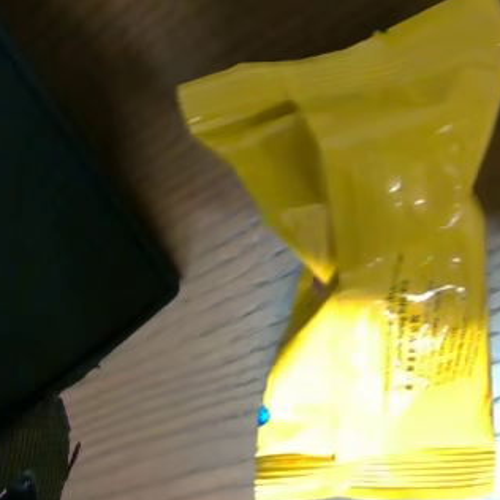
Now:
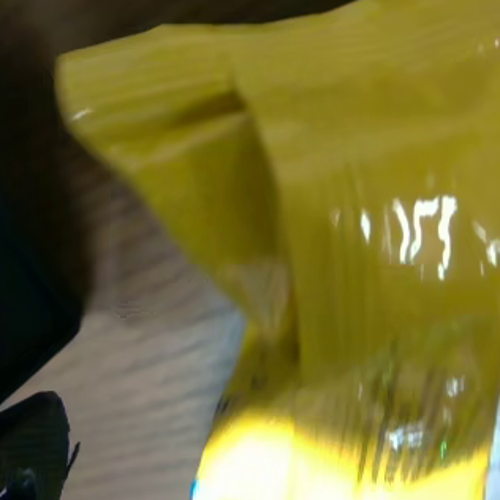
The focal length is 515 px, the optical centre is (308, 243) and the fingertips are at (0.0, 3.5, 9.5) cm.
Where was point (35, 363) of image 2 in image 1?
[141, 318]
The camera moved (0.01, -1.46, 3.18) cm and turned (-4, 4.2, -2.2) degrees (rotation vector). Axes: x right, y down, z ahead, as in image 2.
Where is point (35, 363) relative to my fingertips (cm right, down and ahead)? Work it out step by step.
In image 1: (141, 318)
Lens distortion: small
Corrected for the turn = (141, 318) rotated by (4, -4.2, 2.2) degrees = (97, 276)
Parallax in y = 276 - 363 = -87 px
Pixels from centre = 276 - 243 = 33 px
Depth = (focal length * move down - pixels from centre * move ahead) / parallax = (515 * (-1.46) - 33 * 3.18) / (-87) = (-751.9 - 104.94) / (-87) = -856.84 / (-87) = 9.8 cm
Right of the camera = (x - centre x) * depth / focal length = (35 - 308) * 9.8 / 515 = -5.2 cm
Down from the camera = (y - centre y) * depth / focal length = (363 - 243) * 9.8 / 515 = 2.3 cm
Offset = (right, down, depth) - fingertips = (-5.2, 2.3, 9.8) - (0.0, 3.5, 9.5) = (-5.2, -1.2, 0.3) cm
Is that point where the fingertips would close? no
